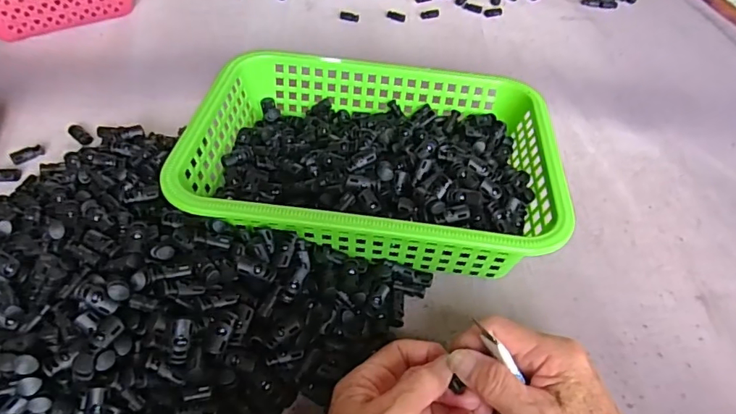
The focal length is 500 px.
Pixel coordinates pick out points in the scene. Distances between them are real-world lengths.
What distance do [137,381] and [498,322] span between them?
8.54 inches

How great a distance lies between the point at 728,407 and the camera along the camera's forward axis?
0.340 m

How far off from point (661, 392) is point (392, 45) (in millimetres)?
531

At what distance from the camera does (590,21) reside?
79.8 centimetres

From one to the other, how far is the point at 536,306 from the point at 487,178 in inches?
4.27

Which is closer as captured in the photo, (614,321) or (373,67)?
(614,321)

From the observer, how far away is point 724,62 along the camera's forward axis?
71.8 centimetres

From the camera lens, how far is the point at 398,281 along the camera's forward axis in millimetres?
384

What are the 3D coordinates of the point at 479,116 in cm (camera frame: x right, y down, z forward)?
(10.8, -8.9, 48.2)

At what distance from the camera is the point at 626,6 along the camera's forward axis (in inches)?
33.78

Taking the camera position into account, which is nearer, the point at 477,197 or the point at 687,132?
the point at 477,197

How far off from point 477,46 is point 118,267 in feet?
1.874

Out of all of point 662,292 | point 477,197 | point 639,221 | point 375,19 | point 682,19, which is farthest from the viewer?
point 682,19

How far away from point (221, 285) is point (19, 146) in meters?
0.299

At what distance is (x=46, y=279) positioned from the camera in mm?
318

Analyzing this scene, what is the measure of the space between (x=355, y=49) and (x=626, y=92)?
0.360 metres

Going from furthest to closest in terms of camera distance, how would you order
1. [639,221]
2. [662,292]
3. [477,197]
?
[639,221]
[662,292]
[477,197]

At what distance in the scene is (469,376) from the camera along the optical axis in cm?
28.1

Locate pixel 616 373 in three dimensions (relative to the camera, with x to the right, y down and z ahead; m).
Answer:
(0.176, 0.118, 0.352)

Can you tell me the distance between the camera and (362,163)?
401 mm

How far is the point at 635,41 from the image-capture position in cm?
76.1

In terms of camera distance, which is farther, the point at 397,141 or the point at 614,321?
the point at 397,141

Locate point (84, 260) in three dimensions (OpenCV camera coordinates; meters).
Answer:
(-0.190, 0.036, 0.331)
